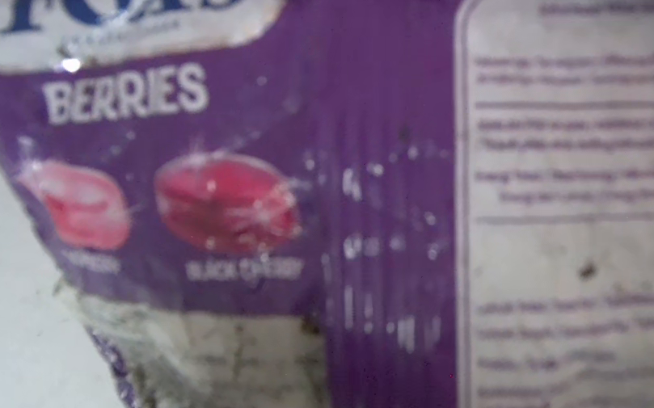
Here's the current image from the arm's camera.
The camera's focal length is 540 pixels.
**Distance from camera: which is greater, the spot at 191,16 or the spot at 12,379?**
spot at 12,379

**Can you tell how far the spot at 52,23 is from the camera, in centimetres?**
6.5

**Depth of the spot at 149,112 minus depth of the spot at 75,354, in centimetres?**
-6.3

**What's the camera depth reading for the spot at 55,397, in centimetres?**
12.9

